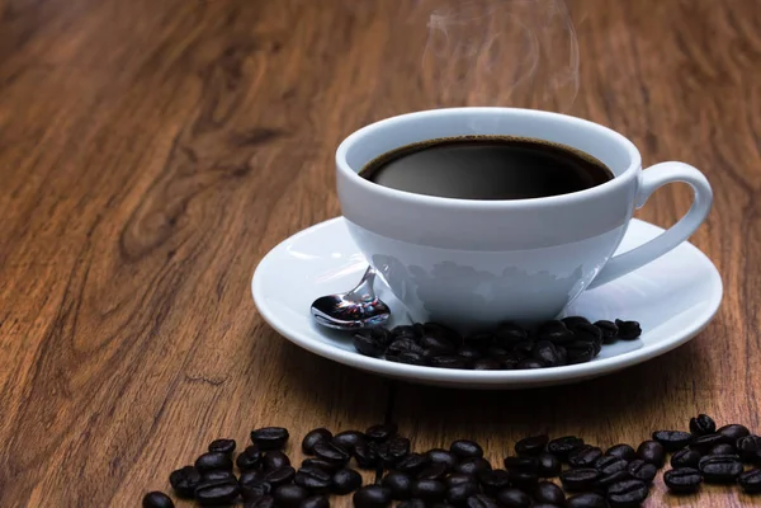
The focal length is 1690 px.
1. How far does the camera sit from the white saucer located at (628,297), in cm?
It's 55.4 cm away.
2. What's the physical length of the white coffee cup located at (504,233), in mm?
109 mm, roughly.
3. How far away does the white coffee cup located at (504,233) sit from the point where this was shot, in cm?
I'd estimate 49.9 cm.
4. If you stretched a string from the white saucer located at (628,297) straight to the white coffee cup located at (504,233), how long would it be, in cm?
Approximately 7.4 cm.
